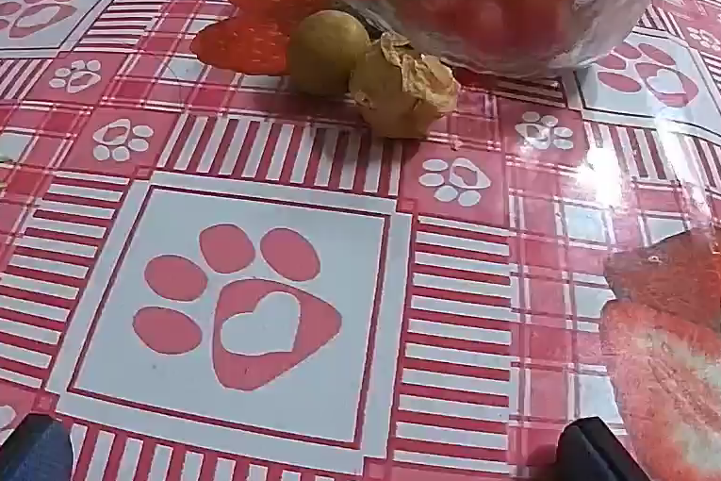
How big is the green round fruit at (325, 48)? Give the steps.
Physical size ~ 2.8 cm
Edge pixels: (303, 93), (345, 12)
Apparent size = sqrt((345 - 303)**2 + (93 - 12)**2) = 91 px
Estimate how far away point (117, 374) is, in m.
0.123
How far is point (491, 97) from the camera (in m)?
0.179
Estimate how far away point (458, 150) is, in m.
0.164
